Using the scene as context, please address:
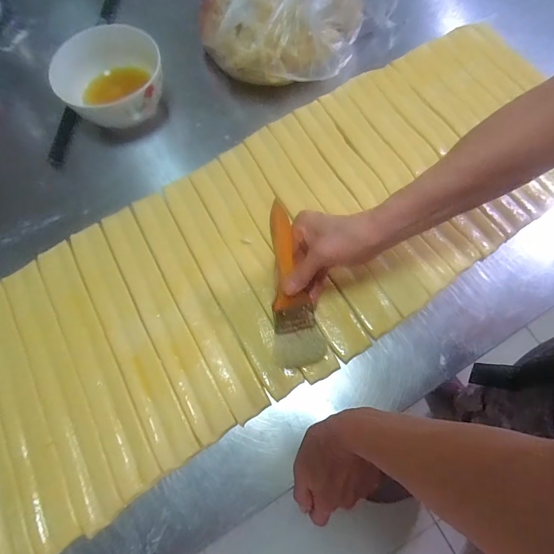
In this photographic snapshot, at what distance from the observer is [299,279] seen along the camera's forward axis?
0.387 metres

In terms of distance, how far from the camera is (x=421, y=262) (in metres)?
0.461

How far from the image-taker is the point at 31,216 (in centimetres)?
51.1

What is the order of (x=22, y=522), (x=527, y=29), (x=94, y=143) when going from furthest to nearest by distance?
(x=527, y=29) → (x=94, y=143) → (x=22, y=522)

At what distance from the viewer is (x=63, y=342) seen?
1.478ft

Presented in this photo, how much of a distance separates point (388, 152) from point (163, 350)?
40.2 cm

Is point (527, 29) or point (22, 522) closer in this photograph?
point (22, 522)

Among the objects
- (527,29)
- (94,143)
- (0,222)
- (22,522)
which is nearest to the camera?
(22,522)

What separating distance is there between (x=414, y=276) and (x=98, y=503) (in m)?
0.430

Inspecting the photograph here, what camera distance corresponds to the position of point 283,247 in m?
0.406

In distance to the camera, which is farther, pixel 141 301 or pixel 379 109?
pixel 379 109

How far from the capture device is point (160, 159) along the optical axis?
555 millimetres

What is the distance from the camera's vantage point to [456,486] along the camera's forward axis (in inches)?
8.73

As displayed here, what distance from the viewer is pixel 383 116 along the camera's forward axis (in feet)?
1.806

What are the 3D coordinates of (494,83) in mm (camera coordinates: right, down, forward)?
(333, -297, 569)

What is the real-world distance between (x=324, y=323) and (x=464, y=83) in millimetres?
444

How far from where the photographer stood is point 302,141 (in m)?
0.536

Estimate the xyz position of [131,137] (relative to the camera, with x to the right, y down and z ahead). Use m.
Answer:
(-0.218, -0.209, 0.556)

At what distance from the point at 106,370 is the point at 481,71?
2.260ft

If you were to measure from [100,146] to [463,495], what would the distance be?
600mm

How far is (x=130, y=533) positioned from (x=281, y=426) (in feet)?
0.602

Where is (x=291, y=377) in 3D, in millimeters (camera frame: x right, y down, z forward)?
(16, 114, 421)

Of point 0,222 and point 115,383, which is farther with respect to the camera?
point 0,222
